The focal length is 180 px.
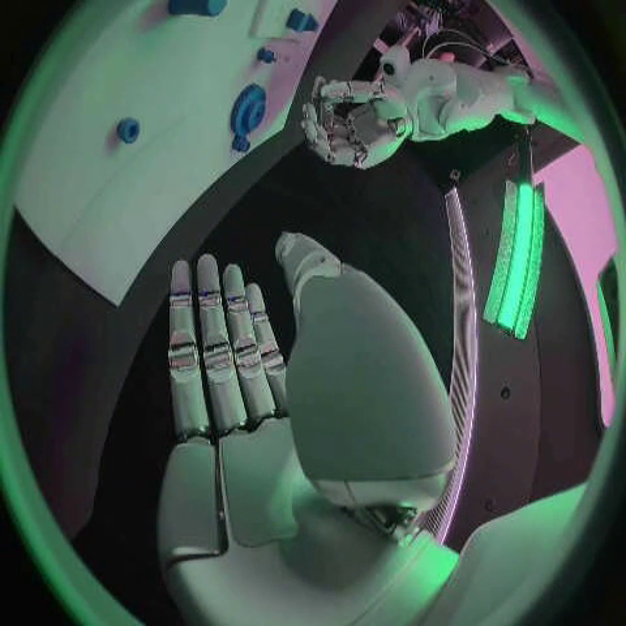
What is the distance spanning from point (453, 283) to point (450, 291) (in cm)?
19.4

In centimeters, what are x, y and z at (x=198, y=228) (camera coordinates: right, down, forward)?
(-19.1, -11.7, 25.8)

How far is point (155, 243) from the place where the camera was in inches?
6.22

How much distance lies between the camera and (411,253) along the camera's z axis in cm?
126.3

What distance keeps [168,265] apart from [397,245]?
4.407 feet

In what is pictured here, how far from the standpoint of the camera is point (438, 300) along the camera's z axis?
1404 millimetres

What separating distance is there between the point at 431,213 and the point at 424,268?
0.862 meters

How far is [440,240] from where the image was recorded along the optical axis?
1672 mm

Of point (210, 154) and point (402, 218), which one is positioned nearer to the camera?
point (210, 154)

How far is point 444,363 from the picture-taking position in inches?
51.60

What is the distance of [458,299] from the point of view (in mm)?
1635

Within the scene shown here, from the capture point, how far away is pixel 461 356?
139.5 cm

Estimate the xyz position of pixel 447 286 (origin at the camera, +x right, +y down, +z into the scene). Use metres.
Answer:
(1.555, -0.233, 1.578)

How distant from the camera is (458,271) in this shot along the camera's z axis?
5.670 feet

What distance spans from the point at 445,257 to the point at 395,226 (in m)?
1.060

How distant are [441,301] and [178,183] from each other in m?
1.945

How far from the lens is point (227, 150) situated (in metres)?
0.190

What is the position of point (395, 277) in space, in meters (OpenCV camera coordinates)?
(0.600, -0.194, 1.105)
